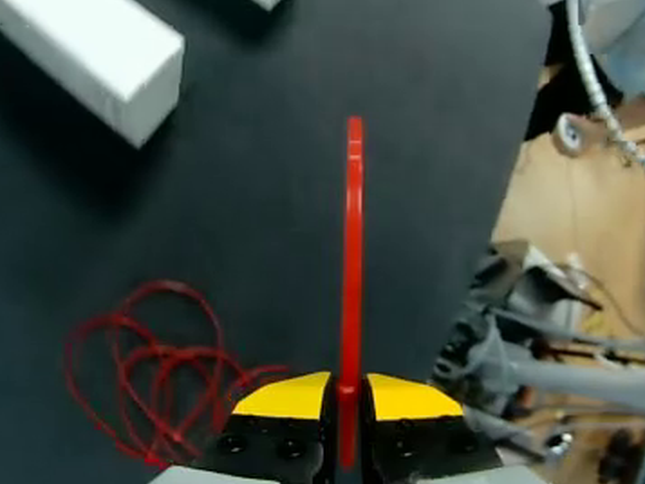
The distance between the lens and the surface at (196, 123) is 342 mm.
The surface at (364, 78) lies at roughly 418 mm from the camera.
The estimated depth of the surface at (537, 320) from the camera is 1103 mm.
Measured in 3D, the distance from the surface at (203, 246) to the surface at (616, 203) is 2761 mm.
Given the surface at (616, 203) and the surface at (201, 0), the farther one from the lens is the surface at (616, 203).
Along the camera's viewing axis, the surface at (261, 93) is 370 mm out.
